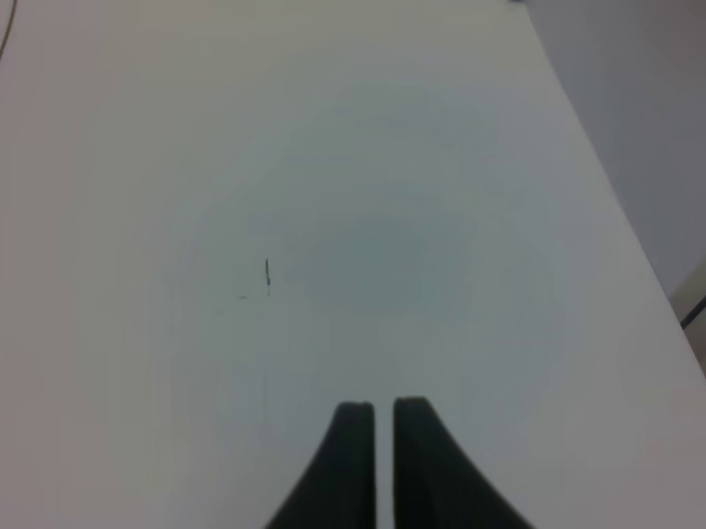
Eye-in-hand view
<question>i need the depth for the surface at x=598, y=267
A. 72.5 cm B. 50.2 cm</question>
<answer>B.</answer>
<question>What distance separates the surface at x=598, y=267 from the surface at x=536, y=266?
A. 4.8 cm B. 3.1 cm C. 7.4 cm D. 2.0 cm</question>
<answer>A.</answer>
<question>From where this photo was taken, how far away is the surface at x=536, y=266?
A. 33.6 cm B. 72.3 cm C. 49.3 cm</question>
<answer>C.</answer>
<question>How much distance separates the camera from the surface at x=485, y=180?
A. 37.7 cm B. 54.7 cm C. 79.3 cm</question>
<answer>B.</answer>
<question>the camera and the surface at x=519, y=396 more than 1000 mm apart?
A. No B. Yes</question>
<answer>A.</answer>
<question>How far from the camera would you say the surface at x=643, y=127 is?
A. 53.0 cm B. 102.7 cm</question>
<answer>A.</answer>
